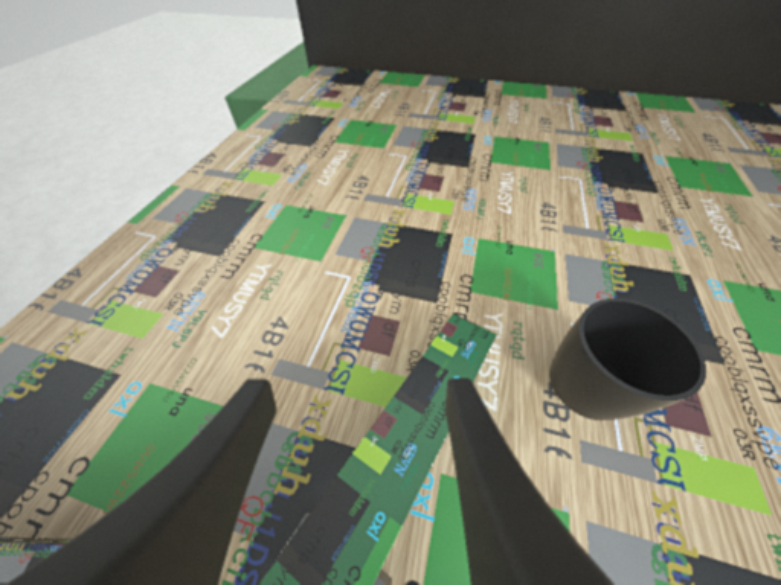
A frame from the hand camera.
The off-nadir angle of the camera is 37°.
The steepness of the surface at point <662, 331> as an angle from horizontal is 89°.
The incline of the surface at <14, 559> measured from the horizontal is 0°.
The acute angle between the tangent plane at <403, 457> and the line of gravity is 76°.
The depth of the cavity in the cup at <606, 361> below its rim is 6.9 centimetres.
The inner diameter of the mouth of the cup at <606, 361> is 7.0 centimetres.
